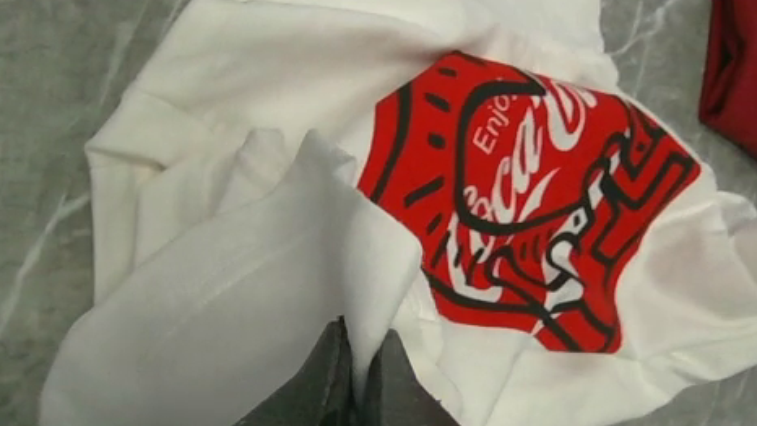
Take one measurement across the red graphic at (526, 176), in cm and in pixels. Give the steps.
Physical span ≈ 13.9 cm
Endpoints: (484, 326), (554, 82)
Span in the image = √((554 − 484)² + (326 − 82)²) = 254 px
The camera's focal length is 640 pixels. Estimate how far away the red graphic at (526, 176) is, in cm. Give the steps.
Distance = focal length × physical span ÷ span in the image = 640 × 13.9 ÷ 254 = 35.0 cm
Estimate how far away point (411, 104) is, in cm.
27.8
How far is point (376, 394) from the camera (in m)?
0.101
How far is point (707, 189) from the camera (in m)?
0.454
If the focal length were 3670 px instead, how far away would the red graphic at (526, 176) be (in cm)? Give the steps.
Distance = focal length × physical span ÷ span in the image = 3670 × 13.9 ÷ 254 = 200.8 cm
